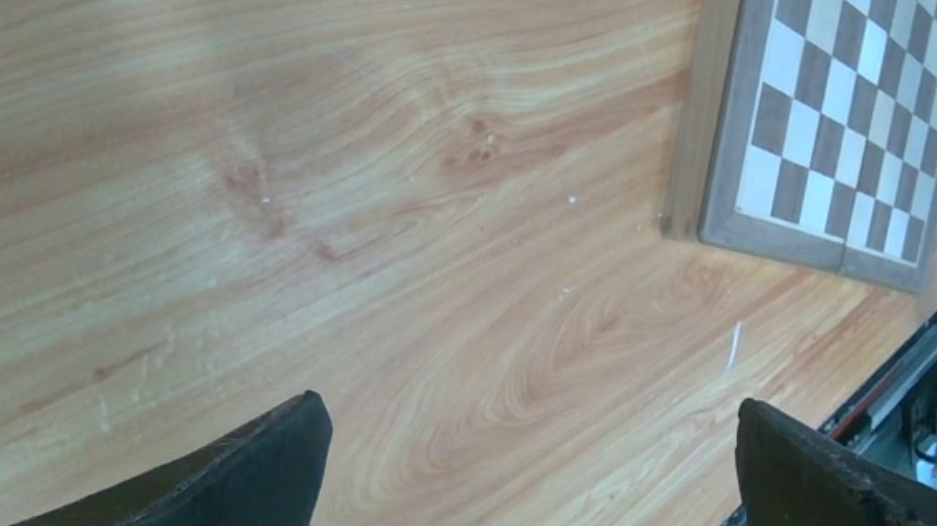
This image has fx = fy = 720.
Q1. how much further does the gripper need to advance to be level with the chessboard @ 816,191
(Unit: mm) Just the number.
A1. 231

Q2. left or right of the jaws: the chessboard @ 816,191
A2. right

